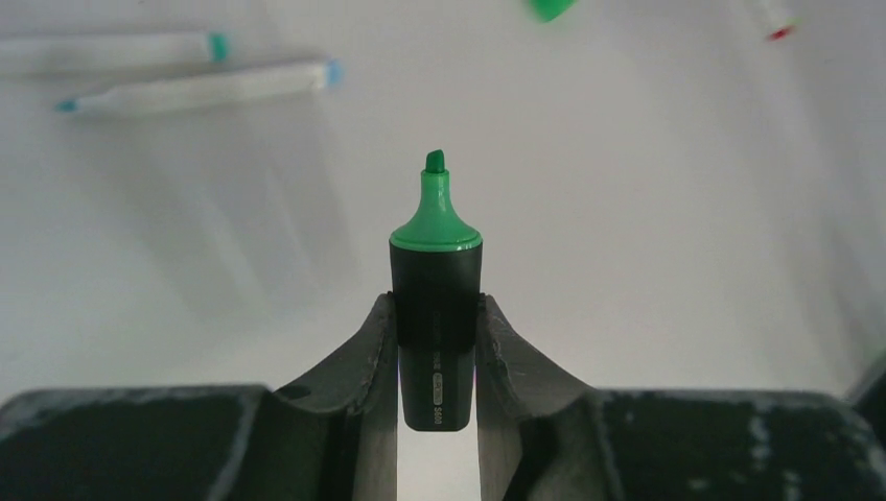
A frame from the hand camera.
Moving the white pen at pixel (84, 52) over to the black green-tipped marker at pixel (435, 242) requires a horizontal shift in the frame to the right.
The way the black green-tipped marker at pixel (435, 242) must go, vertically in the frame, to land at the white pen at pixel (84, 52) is up.
